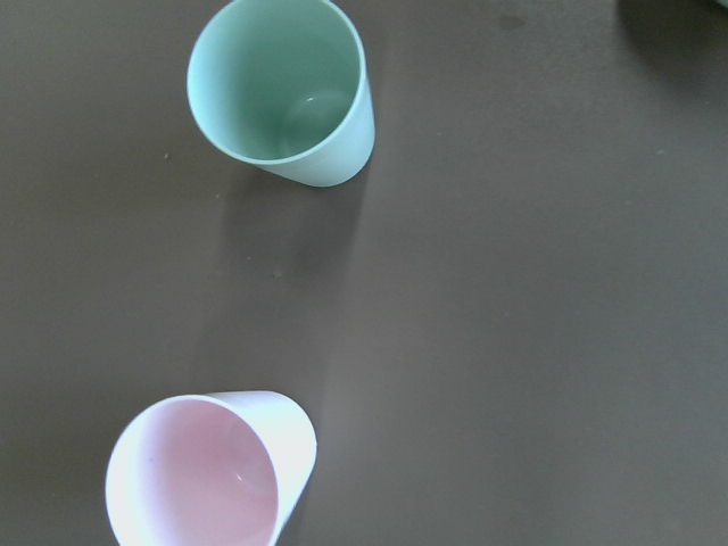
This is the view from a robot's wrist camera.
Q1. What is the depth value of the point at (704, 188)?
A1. The camera is 25.7 centimetres from the point at (704, 188).

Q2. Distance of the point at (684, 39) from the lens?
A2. 26.4 centimetres.

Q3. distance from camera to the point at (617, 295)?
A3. Estimated at 26.0 centimetres.

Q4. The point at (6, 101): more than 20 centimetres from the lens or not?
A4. Yep.

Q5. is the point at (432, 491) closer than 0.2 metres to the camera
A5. Nope.

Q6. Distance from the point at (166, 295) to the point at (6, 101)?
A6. Best guess: 17.6 centimetres.

